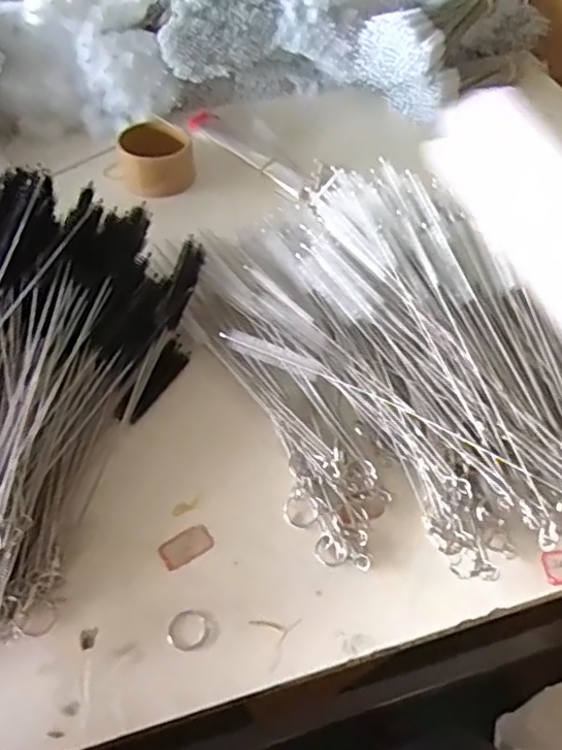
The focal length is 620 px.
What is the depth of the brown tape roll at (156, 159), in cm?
72.2
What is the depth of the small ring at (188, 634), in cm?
41.1
